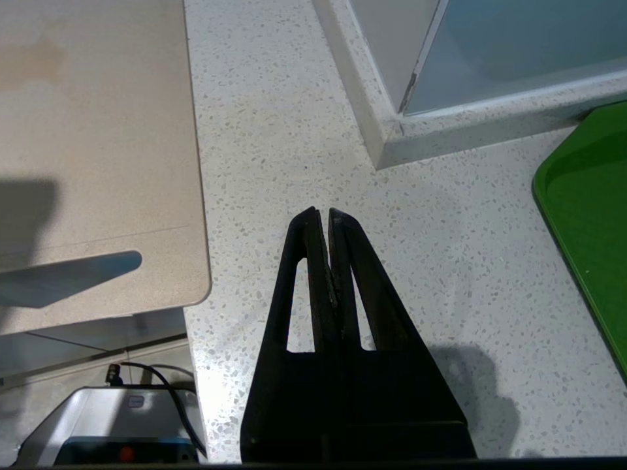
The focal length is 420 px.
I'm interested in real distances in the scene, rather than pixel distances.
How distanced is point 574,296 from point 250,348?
0.26 metres

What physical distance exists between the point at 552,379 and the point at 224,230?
281 millimetres

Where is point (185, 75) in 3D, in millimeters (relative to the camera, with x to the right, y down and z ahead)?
(-125, -156, 402)

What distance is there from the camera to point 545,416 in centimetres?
31.7

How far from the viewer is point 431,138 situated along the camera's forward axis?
0.35 meters

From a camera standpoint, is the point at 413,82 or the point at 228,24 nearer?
the point at 413,82

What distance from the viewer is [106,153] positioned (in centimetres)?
36.7

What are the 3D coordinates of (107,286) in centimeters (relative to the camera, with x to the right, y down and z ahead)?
(-16.8, 4.2, 33.1)

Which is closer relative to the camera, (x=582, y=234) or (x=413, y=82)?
(x=413, y=82)

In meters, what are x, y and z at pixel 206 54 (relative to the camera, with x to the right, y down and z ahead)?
(-0.107, -0.180, 0.411)

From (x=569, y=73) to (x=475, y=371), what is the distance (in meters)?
0.24

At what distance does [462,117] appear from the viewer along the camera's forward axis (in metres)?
0.34

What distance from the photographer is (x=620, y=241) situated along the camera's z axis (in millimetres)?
368

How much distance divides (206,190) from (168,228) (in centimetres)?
4.6

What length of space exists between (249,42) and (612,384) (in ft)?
1.42

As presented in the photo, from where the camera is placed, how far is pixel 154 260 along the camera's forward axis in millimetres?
341

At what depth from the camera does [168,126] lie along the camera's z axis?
0.38 metres

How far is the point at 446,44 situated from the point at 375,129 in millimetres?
85

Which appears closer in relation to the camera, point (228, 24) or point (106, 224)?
point (106, 224)

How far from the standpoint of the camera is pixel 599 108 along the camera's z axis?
0.38 metres

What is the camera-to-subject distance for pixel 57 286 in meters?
0.34
